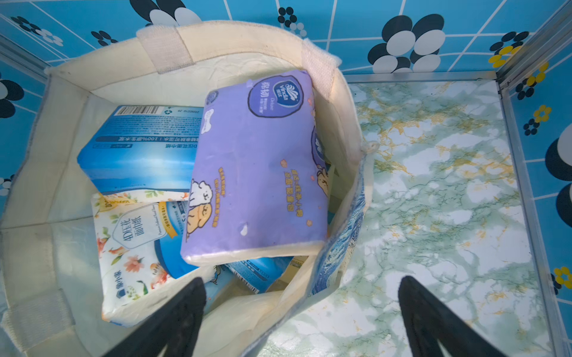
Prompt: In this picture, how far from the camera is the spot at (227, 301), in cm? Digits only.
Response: 23.7

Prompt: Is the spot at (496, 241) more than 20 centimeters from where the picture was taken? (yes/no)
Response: yes

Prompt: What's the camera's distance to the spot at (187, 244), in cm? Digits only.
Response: 12.7

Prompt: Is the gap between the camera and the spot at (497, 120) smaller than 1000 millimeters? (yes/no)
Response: yes

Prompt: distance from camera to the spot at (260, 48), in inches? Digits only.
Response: 7.3

